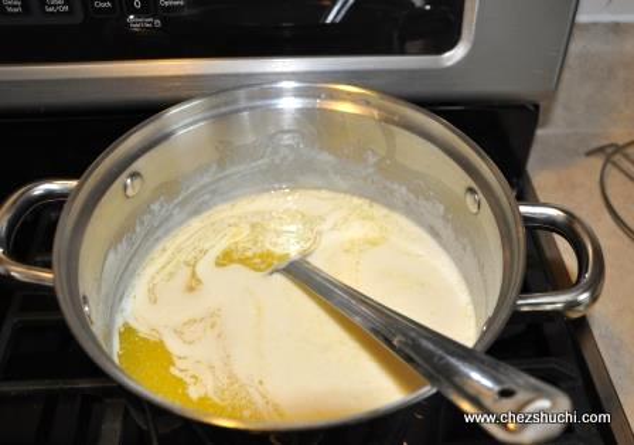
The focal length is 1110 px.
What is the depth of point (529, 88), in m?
0.710
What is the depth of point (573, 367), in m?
0.653
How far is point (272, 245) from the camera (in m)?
0.772
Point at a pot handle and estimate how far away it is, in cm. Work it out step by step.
Pixel: (582, 252)
Edges: (556, 206), (576, 316)
Apparent size = sqrt((576 - 556)**2 + (316 - 206)**2) = 112 px
Actual size ~ 6.0 cm
Distance = focal length * actual size / apparent size = 1110 * 6.0 / 112 = 59.5 cm
